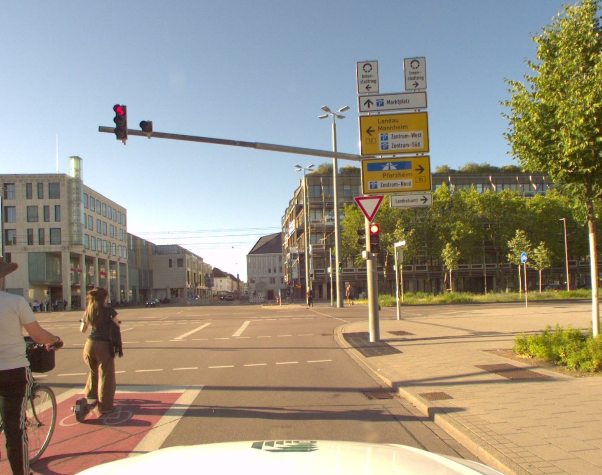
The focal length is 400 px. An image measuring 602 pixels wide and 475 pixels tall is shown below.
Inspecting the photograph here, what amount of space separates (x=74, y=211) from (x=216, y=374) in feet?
211

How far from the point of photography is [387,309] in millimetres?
26269

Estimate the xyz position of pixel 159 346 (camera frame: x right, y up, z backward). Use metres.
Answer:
(-3.93, -2.98, -10.63)

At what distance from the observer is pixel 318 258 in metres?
67.4

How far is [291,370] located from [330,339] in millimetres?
4789

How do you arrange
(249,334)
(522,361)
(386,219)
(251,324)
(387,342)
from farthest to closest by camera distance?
(386,219) → (251,324) → (249,334) → (387,342) → (522,361)

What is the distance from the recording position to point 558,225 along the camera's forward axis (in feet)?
198

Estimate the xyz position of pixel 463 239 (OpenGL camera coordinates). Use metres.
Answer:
(22.33, -0.57, -56.90)

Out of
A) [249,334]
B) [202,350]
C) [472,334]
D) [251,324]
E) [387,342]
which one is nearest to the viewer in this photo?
[202,350]

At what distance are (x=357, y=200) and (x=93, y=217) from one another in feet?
232

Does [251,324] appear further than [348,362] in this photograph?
Yes

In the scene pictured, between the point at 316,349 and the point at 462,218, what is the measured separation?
56699 millimetres

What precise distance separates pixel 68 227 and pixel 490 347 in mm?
66487

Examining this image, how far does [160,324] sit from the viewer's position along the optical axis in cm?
1874

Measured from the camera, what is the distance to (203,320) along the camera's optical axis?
20.7 m

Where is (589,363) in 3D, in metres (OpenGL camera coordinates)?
(4.47, -1.94, -6.28)

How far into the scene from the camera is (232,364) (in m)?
7.92

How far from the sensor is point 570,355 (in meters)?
6.66

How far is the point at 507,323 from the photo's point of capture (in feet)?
47.5

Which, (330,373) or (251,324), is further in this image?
(251,324)

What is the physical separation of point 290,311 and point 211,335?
12.9 m

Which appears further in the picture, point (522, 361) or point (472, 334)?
point (472, 334)

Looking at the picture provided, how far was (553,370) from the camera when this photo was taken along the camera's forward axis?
6421 mm
